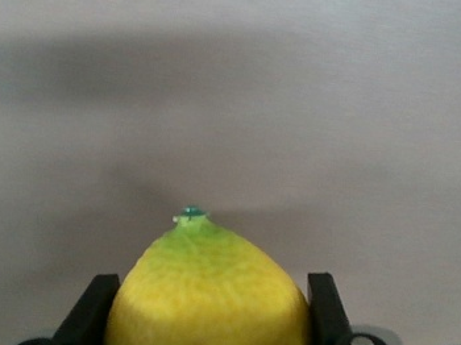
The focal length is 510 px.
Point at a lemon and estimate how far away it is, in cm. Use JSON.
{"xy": [207, 341], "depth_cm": 11.4}
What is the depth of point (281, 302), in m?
0.127
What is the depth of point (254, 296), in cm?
12.4
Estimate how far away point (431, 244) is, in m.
0.225
